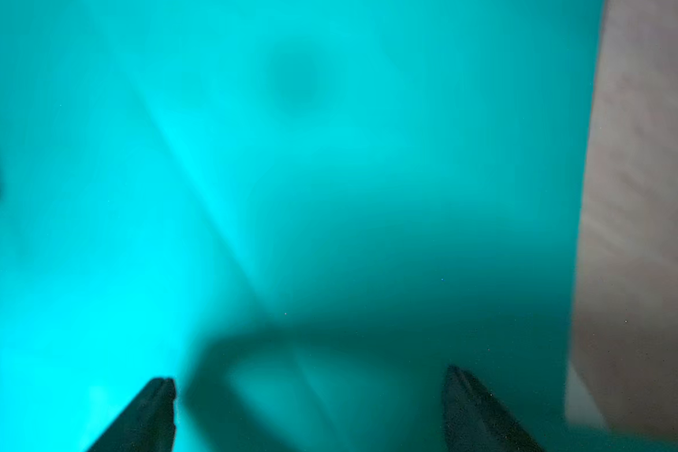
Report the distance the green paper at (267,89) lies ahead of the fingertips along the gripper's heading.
roughly 5 cm
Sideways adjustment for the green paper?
left by 1 cm
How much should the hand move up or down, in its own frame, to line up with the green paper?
up by 6 cm
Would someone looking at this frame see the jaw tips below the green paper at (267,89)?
yes
